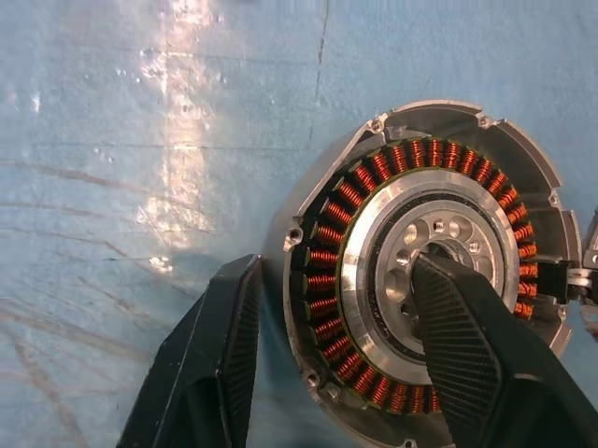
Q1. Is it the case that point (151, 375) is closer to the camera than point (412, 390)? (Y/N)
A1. Y

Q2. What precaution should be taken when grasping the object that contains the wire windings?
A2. It should be held by its rigid metal casing so that the exposed windings are not scraped or pressed.

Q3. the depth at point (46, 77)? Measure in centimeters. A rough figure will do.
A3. From the lens, point (46, 77) is about 11 centimetres away.

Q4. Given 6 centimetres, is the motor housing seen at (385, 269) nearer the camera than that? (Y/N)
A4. N

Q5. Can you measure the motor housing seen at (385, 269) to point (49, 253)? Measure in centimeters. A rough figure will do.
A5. Measured in 3D, the distance from the motor housing seen at (385, 269) to point (49, 253) is 9 centimetres.

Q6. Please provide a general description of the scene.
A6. A round metal assembly with a ring of copper-coloured windings rests on a scuffed blue surface. Two black, ridged gripper fingers extend into view from the bottom, and bright light reflects off the surface at the left.

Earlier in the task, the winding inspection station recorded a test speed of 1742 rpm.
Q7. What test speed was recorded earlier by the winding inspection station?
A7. The recorded test speed was 1742 rpm.

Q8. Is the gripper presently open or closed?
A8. It is open.

